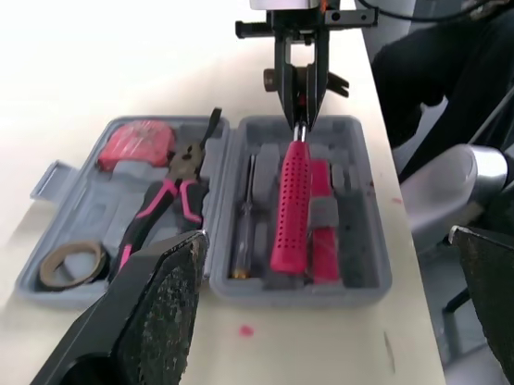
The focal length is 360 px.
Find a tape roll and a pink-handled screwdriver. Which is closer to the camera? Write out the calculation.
Tape roll: pixel (54, 259), depth ≈ 25.0 cm
Pink-handled screwdriver: pixel (289, 254), depth ≈ 22.7 cm
Compare the depths: 22.7 < 25.0
Closer to the camera: pink-handled screwdriver
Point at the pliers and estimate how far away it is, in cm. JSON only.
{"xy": [181, 184], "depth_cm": 28.9}
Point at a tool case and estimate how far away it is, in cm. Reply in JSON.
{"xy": [97, 203], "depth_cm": 29.4}
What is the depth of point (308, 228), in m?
0.26
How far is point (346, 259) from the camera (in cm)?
25.4
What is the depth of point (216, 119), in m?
0.35
